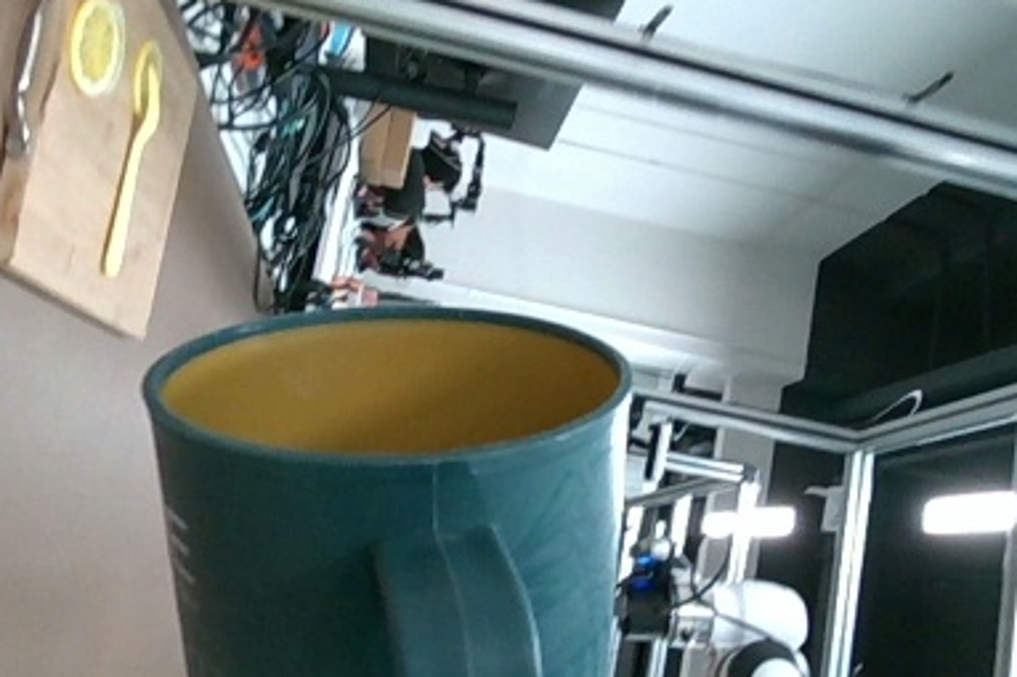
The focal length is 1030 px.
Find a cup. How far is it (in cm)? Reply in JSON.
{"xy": [396, 481], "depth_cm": 13.6}
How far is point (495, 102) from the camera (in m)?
1.443
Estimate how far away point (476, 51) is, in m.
0.776
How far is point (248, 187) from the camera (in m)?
1.357
